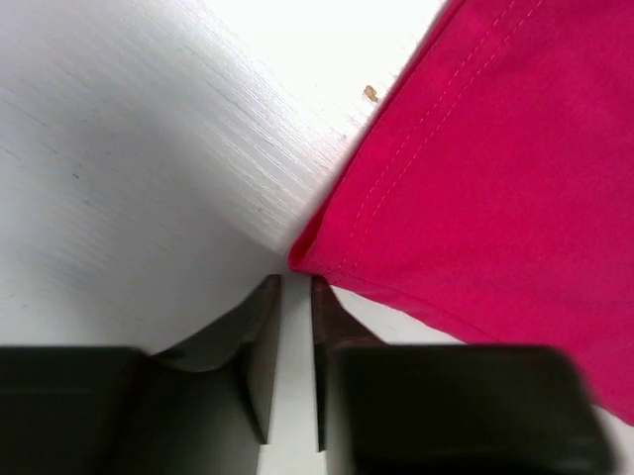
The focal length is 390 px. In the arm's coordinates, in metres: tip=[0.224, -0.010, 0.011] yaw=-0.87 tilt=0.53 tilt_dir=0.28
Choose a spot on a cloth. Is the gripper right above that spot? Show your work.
Cloth: at (476, 215)
Going straight down, the gripper lands at: (293, 280)
Error right in the picture ≈ 0.074 m
Error up in the picture ≈ 0.023 m
Picture right, in the arm's axes = (cos(yaw), sin(yaw)) = (cos(-0.87), sin(-0.87)) = (0.645, -0.764)
Picture up, in the arm's axes = (-sin(yaw), cos(yaw)) = (0.764, 0.645)
Move = error right × picture right + error up × picture up = 0.074 × (0.645, -0.764) + 0.023 × (0.764, 0.645) = (0.065, -0.042) m
Goal = tip + move = (0.224, -0.010) + (0.065, -0.042) = (0.289, -0.052) m
Distance to move = √(0.065² + (-0.042)²) = 0.077 m
Lined up (within 0.02 m)? 0.077 ≥ 0.02, so no
